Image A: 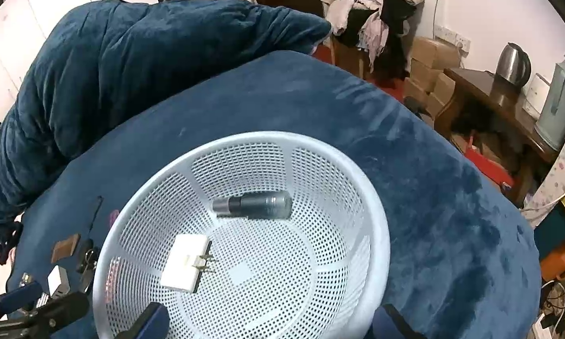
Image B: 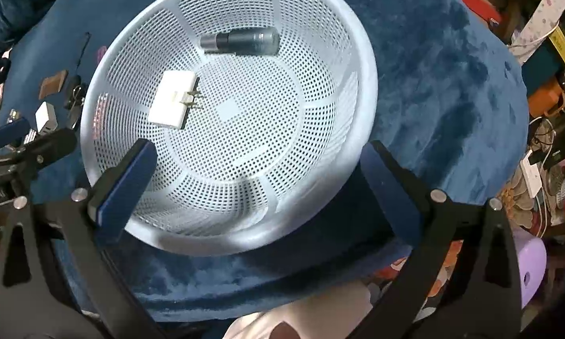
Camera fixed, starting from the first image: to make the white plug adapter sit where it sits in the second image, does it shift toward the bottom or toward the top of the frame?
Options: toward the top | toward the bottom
toward the top
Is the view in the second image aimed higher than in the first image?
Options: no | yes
no
